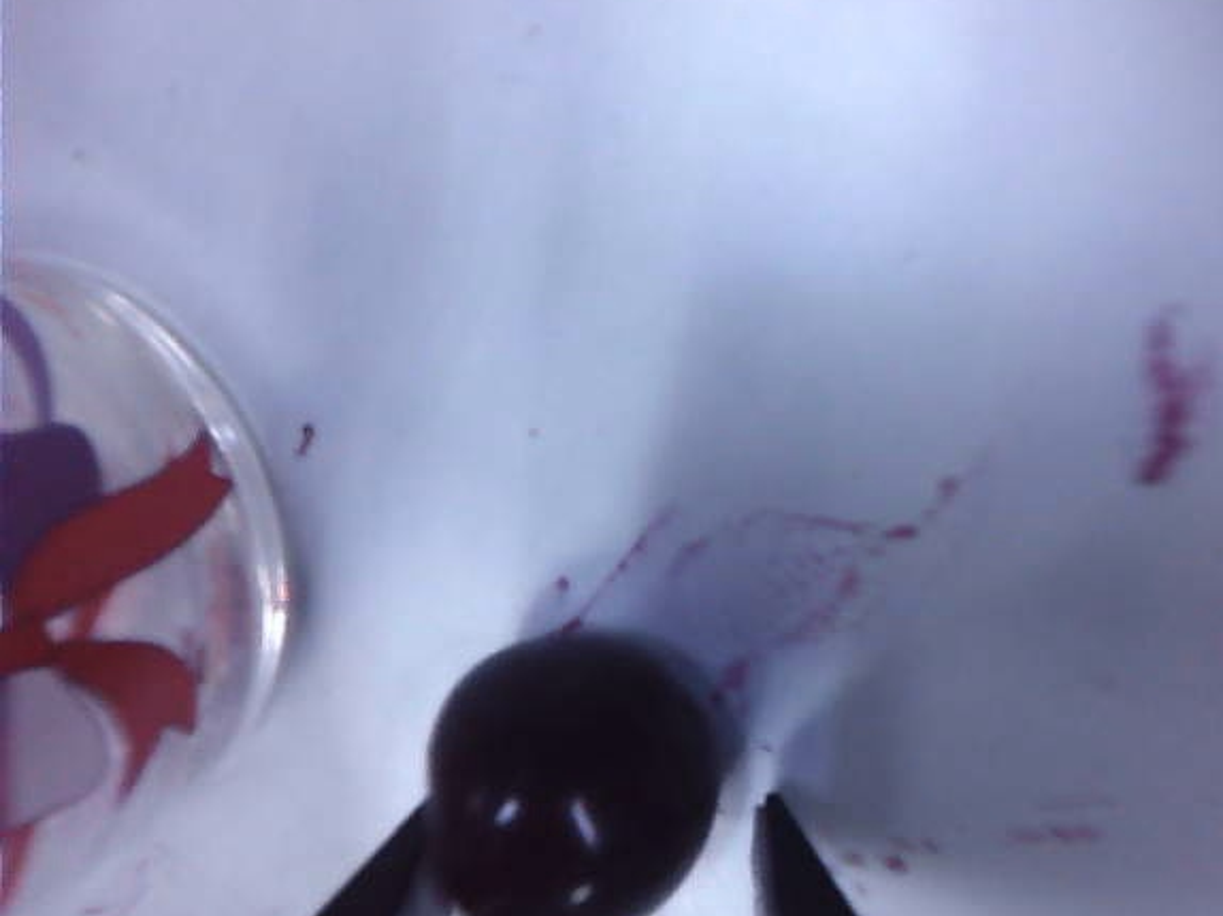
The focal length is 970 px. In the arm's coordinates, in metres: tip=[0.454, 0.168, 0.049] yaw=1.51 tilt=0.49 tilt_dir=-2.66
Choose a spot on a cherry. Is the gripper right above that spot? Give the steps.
Cherry: at (572, 780)
Where the gripper would land: (603, 802)
Gap right in the image ≈ 0.000 m
Gap up in the image ≈ 0.006 m
Image right, in the arm's axes = (cos(yaw), sin(yaw)) = (cos(1.51), sin(1.51)) = (0.061, 0.998)
Image up, in the arm's axes = (-sin(yaw), cos(yaw)) = (-0.998, 0.061)
Move = gap right × image right + gap up × image up = 0.000 × (0.061, 0.998) + 0.006 × (-0.998, 0.061) = (-0.006, 0.000) m
New position = tip + move = (0.454, 0.168) + (-0.006, 0.000) = (0.448, 0.168) m
Distance to move = √((-0.006)² + 0.000²) = 0.006 m
Lined up (within 0.02 m)? 0.006 < 0.02, so yes
